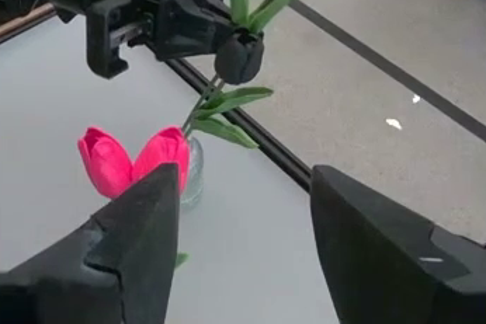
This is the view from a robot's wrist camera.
Set the gripper width for the black tulip at [239, 55]: how wide is it?
[A] 1.3 inches
[B] 0.6 inches
A
I want to know how far the black tulip at [239, 55] is from the broad leaf at [214, 126].
[A] 3.5 inches
[B] 16.1 inches
[C] 1.6 inches
[D] 7.5 inches
A
Is it the black tulip at [239, 55] or the broad leaf at [214, 126] that's farther from the camera?
[A] the black tulip
[B] the broad leaf
B
